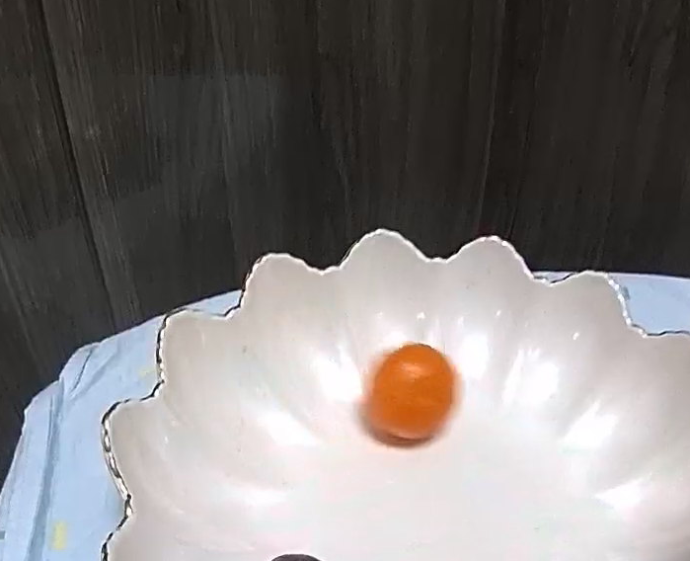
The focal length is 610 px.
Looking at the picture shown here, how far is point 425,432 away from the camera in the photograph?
28.1 cm

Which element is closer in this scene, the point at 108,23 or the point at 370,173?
the point at 108,23

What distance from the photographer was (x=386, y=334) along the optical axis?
31.5 cm

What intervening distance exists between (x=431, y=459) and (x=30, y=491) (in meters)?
0.197

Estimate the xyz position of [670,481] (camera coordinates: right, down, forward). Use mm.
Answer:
(162, 86, 253)

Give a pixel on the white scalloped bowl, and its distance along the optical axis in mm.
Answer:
[603,433], 289 mm

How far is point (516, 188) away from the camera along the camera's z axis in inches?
25.34

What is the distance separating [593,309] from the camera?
306mm

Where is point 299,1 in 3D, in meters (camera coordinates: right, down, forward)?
(-0.025, -0.200, 0.401)

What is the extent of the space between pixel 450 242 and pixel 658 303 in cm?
29.2

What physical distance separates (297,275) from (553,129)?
39.5 centimetres

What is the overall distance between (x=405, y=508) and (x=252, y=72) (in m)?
0.297

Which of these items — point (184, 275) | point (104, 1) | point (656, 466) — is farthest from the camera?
point (184, 275)

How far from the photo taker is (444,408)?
27.7 cm

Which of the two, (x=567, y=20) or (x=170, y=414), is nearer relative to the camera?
(x=170, y=414)

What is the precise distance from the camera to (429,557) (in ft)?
0.787

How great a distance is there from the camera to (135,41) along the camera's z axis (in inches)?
13.03

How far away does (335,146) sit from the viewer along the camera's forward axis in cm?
48.9
